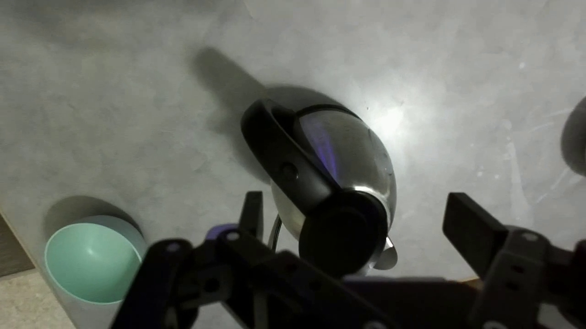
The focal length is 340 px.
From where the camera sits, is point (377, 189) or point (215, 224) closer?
point (377, 189)

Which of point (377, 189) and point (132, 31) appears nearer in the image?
point (377, 189)

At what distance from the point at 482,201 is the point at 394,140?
19.1 centimetres

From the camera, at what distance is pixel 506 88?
495 millimetres

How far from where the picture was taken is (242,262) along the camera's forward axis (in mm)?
101

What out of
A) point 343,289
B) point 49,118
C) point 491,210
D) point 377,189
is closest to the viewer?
point 343,289

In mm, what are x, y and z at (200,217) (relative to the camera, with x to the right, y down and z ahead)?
(-158, 87, 570)

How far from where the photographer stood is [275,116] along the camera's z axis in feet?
1.01

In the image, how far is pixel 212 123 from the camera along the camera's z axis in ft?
1.68

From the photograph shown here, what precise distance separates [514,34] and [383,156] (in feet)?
0.92

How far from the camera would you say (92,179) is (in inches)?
21.42

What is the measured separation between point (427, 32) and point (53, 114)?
1.836ft

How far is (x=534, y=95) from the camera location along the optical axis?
1.637 ft

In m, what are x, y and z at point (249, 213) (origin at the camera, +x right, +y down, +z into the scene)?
(-0.018, 0.019, 0.135)

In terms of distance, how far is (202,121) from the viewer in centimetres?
51.1

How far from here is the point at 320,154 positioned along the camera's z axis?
0.32 m

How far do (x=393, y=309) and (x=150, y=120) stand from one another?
501mm

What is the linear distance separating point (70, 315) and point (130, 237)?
27.9 centimetres

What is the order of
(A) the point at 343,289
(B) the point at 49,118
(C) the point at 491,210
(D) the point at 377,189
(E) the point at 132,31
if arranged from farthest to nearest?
(C) the point at 491,210, (B) the point at 49,118, (E) the point at 132,31, (D) the point at 377,189, (A) the point at 343,289

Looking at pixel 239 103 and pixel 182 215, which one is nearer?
pixel 239 103

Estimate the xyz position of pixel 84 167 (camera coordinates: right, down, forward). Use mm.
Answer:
(-333, 2, 537)

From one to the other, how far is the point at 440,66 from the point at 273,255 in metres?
0.47

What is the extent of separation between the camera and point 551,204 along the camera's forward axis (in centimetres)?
56.5
